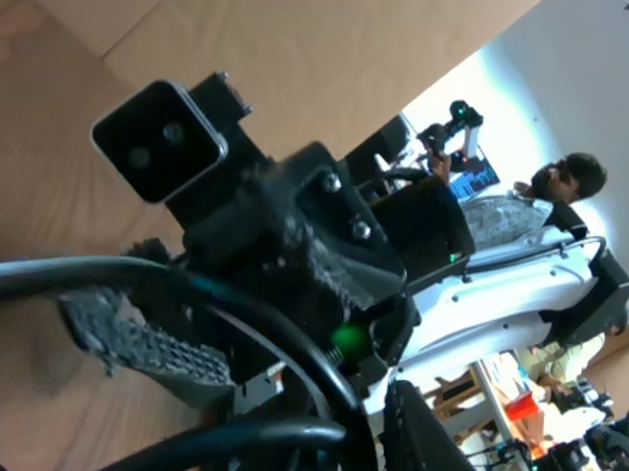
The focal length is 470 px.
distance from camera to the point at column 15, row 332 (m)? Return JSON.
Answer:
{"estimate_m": 0.405}
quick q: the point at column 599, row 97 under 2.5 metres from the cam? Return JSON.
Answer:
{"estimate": false}
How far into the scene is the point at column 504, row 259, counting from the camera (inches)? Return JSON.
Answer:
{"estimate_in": 14.5}
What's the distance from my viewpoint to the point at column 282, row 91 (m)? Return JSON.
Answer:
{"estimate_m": 0.858}
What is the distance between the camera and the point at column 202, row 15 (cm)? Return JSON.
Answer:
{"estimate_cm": 77.8}
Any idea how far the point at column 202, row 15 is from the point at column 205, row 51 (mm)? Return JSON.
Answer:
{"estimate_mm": 56}
